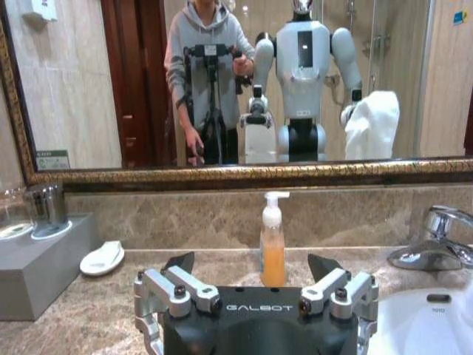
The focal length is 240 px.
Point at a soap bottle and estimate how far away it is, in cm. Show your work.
Pixel: (271, 238)
Edges: (260, 238), (283, 239)
Apparent size = √((283 - 260)² + (239 - 238)²) = 23 px
Physical size ≈ 4.1 cm
Depth = focal length × physical size / apparent size = 240 × 4.1 / 23 = 42.8 cm
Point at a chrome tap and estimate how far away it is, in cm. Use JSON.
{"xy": [432, 245], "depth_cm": 41.7}
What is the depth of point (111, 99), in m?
0.940
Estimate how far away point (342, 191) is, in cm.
49.1
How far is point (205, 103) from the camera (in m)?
1.200
